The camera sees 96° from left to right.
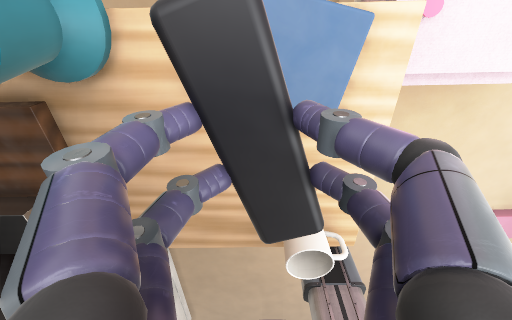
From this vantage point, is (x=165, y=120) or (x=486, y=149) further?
(x=486, y=149)

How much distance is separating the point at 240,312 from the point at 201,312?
509 mm

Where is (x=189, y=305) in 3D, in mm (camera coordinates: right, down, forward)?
(-842, 1842, 2909)

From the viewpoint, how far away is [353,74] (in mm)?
344

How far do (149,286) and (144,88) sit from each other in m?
0.340

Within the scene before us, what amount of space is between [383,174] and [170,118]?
10.5 centimetres

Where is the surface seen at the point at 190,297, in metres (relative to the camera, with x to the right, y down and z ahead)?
(-0.802, 1.683, 2.814)

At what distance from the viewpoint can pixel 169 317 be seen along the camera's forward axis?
0.081 metres

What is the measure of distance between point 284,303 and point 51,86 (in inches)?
127.28

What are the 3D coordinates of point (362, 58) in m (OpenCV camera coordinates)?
(0.154, -0.147, 0.333)

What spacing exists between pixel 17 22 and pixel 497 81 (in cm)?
148.8

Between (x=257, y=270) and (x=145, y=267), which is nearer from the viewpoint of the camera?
(x=145, y=267)

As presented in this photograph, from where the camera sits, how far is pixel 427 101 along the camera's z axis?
1.555 meters

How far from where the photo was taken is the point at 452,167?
0.222 feet

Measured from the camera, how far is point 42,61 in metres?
0.263

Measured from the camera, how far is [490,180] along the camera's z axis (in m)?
1.891

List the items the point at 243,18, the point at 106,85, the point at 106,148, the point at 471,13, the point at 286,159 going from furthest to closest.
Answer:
the point at 471,13 > the point at 106,85 > the point at 286,159 > the point at 243,18 > the point at 106,148

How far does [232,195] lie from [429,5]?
3.073ft

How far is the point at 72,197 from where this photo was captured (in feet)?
0.198

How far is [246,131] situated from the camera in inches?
5.36

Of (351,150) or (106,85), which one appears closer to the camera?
(351,150)

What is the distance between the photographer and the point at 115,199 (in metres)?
0.067

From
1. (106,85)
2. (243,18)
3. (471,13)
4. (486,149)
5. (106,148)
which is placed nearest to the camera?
(106,148)
